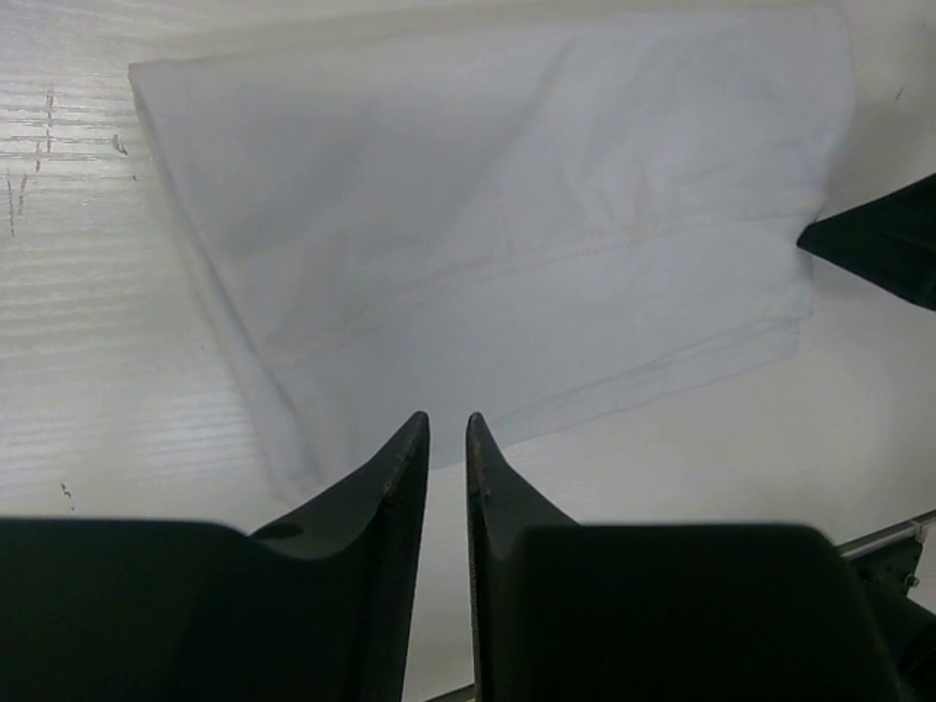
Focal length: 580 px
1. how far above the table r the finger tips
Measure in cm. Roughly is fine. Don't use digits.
Ten centimetres.
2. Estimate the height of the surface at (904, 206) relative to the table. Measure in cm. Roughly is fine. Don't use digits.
Six centimetres.
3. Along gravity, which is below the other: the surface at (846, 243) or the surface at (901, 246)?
The surface at (846, 243).
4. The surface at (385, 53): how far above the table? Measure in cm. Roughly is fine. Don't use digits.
Zero centimetres.
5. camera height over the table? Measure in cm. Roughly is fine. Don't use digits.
Twenty-three centimetres.
